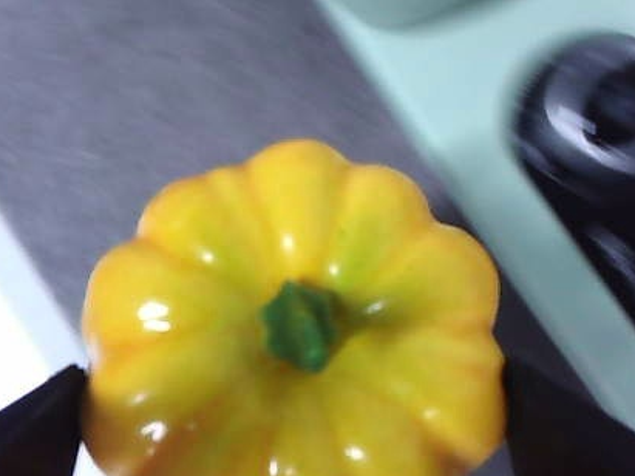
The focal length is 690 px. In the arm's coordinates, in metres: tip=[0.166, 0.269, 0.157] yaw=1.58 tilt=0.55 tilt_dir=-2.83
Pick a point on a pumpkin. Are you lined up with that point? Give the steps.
Pumpkin: pixel (295, 353)
Where the gripper would land: (297, 386)
Error right in the picture ≈ 0.004 m
Error up in the picture ≈ 0.007 m
Picture right, in the arm's axes = (cos(yaw), sin(yaw)) = (cos(1.58), sin(1.58)) = (-0.009, 1.000)
Picture up, in the arm's axes = (-sin(yaw), cos(yaw)) = (-1.000, -0.009)
Move = error right × picture right + error up × picture up = 0.004 × (-0.009, 1.000) + 0.007 × (-1.000, -0.009) = (-0.007, 0.004) m
Target = tip + move = (0.166, 0.269) + (-0.007, 0.004) = (0.159, 0.273) m
Distance to move = √((-0.007)² + 0.004²) = 0.008 m
Lined up (within 0.02 m)? 0.008 < 0.02, so yes
